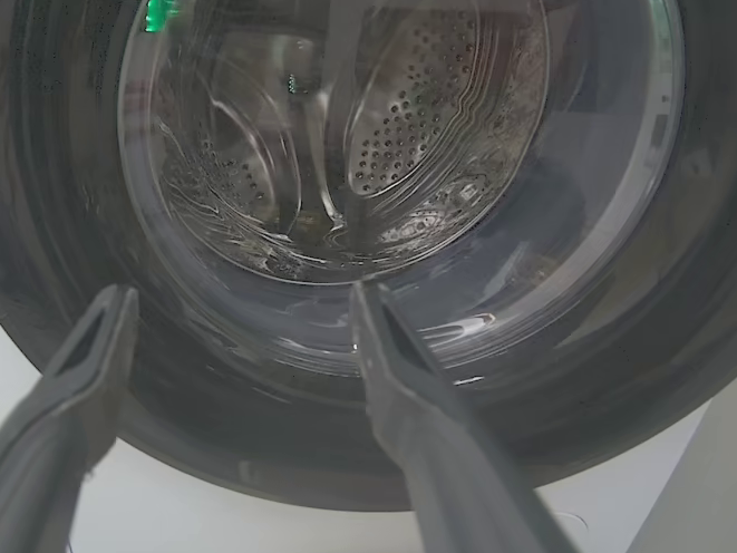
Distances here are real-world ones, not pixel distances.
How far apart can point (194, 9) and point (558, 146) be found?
0.255 meters

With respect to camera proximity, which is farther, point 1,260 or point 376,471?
point 376,471

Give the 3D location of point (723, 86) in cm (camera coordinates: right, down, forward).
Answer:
(19.1, -10.4, 33.3)

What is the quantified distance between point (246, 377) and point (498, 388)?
0.177 meters

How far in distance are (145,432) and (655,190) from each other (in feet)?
1.190

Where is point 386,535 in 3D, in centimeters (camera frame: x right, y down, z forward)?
(1.5, 23.8, 51.8)

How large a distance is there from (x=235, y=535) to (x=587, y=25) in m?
0.473

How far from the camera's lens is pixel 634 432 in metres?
0.413

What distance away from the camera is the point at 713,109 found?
1.118 ft

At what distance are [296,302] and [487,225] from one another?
154mm

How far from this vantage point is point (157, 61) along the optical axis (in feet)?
0.966

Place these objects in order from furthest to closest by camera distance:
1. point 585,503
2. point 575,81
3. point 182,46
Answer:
point 585,503 > point 575,81 > point 182,46

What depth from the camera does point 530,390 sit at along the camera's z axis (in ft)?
1.349

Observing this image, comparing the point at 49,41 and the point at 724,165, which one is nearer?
the point at 49,41

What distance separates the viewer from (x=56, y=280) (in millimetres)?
294

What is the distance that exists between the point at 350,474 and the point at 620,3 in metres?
0.346

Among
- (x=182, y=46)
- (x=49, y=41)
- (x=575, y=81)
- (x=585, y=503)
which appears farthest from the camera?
(x=585, y=503)

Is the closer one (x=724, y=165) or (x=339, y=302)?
(x=724, y=165)

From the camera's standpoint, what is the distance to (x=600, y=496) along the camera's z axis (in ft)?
1.798

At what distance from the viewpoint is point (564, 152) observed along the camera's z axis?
1.310 ft

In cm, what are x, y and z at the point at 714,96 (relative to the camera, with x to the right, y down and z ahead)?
(18.9, -10.0, 33.7)

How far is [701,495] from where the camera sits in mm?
783

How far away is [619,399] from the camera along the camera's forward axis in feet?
1.350
